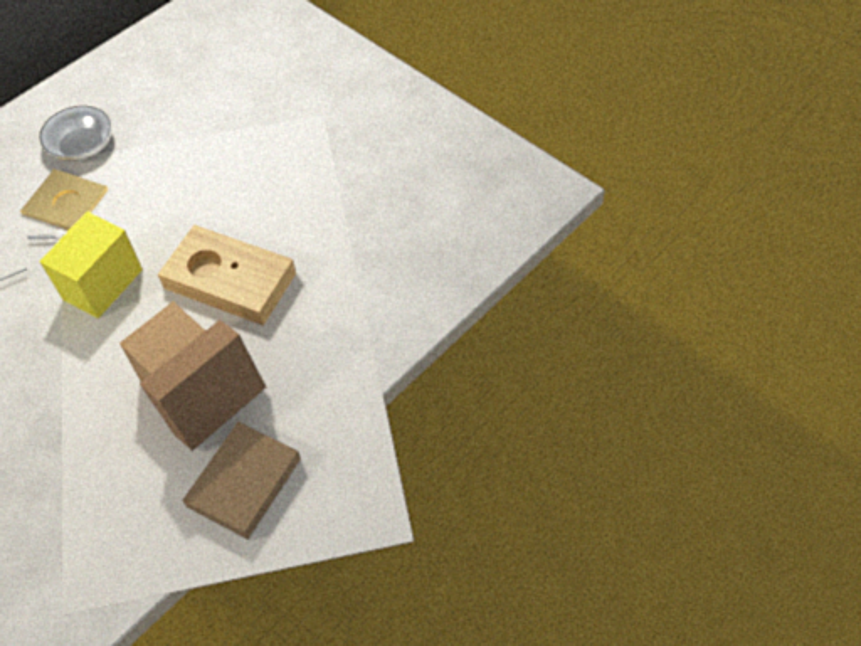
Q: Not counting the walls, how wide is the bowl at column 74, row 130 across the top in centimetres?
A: 8.6 centimetres
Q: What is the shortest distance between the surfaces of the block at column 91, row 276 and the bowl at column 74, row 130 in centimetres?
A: 14.1 centimetres
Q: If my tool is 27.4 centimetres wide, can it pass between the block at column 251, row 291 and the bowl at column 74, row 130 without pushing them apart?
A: no
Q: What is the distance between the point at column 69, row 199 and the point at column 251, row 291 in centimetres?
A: 30.2 centimetres
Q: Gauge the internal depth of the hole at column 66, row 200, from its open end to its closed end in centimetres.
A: 0.5 centimetres
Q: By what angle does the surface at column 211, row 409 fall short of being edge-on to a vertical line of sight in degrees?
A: 14 degrees
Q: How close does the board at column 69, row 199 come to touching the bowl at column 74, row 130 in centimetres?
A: 1.4 centimetres
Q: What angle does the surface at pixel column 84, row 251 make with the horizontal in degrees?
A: 0 degrees
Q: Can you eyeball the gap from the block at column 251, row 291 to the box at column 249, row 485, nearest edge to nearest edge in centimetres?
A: 13.3 centimetres
